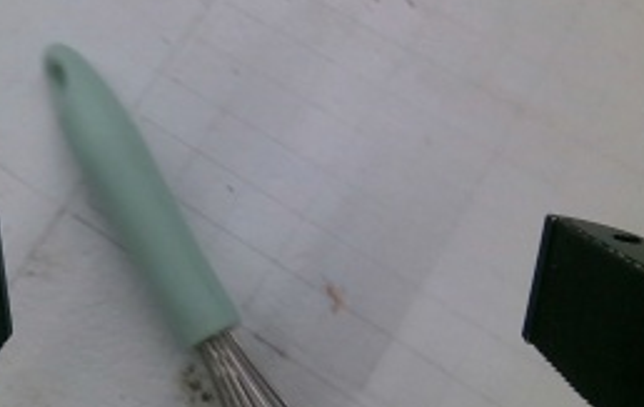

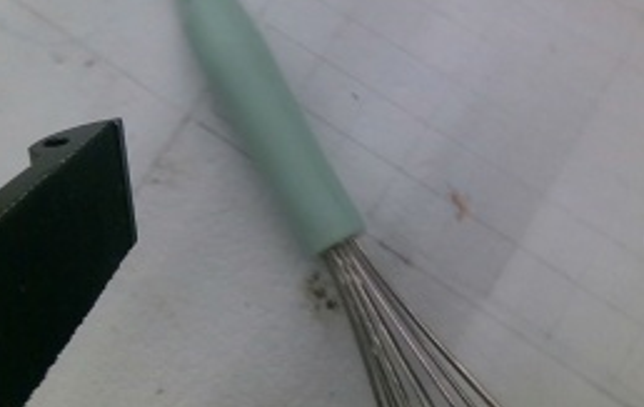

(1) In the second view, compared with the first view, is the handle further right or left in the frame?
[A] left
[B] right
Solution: B
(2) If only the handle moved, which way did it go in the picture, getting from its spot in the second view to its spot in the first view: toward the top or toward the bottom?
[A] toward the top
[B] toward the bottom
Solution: B
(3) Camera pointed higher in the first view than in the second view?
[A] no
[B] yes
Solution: B
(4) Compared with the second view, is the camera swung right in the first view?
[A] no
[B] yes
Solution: B
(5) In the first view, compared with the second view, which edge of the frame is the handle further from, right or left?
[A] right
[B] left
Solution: A
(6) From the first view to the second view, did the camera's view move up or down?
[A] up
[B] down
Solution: B
